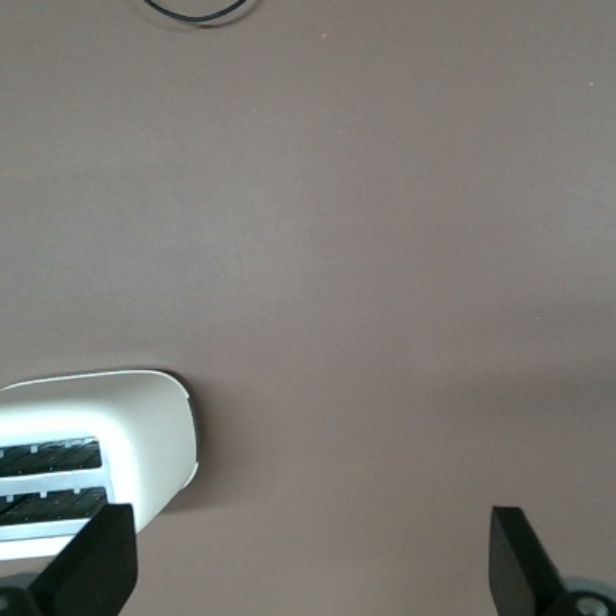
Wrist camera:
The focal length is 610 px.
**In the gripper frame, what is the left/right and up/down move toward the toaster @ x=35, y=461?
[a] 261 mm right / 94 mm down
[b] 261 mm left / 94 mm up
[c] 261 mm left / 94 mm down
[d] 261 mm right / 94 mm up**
[c] 261 mm left / 94 mm down

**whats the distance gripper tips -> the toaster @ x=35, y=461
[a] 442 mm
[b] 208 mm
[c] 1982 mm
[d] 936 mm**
[a] 442 mm

